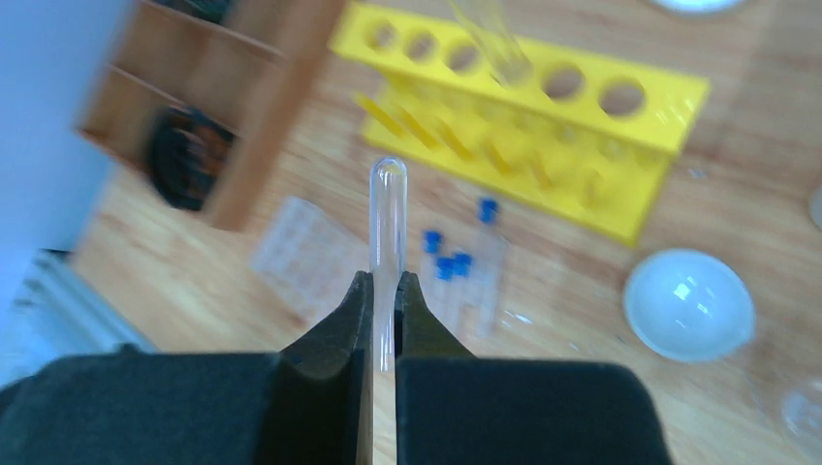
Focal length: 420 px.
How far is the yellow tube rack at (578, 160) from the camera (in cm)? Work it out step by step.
Actual size ≈ 24.5 cm
Edges: (336, 33), (670, 163)
Size in pixels = sqrt((670 - 336)^2 + (163 - 33)^2) = 358 px
Distance from the camera = focal length * actual size / size in pixels = 420 * 24.5 / 358 = 28.7 cm
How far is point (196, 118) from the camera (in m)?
0.36
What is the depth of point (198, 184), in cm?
36.6
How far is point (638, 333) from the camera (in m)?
0.25
